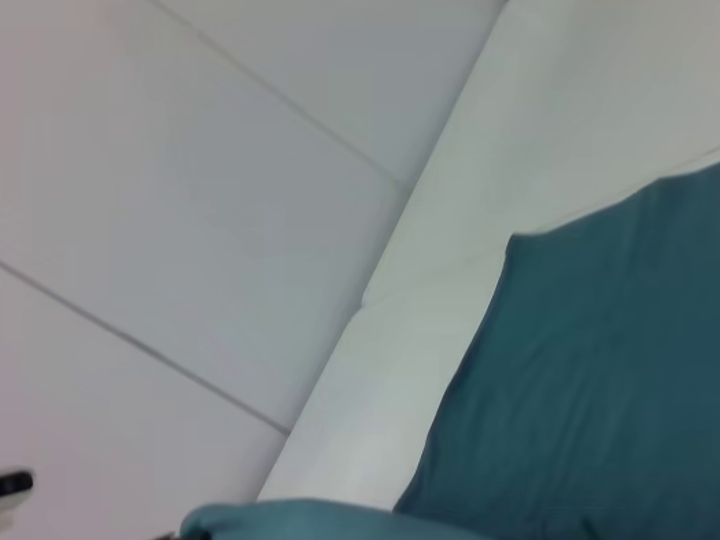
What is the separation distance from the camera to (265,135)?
111.0 cm

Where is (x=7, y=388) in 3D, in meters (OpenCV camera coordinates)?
(-0.382, 0.129, 0.921)

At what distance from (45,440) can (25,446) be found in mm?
21

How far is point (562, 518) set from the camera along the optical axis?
0.486m

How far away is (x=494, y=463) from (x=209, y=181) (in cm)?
61.9

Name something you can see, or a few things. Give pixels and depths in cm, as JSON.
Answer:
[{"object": "pale panelled wall", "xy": [139, 143], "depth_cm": 103.7}]

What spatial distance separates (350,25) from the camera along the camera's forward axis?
1204mm

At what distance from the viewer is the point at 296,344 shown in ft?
3.506

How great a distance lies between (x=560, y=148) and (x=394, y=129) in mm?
422

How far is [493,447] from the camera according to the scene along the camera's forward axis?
585 millimetres

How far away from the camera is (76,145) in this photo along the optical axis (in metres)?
1.004

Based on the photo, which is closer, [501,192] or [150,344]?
[501,192]

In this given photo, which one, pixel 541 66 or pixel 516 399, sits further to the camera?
pixel 541 66

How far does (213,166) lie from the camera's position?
1.071 meters

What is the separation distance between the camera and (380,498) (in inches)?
28.15

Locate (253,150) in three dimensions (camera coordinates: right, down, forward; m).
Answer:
(-0.141, -0.158, 1.099)

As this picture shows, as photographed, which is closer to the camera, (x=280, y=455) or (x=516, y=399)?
(x=516, y=399)

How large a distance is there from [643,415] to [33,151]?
77.4 cm
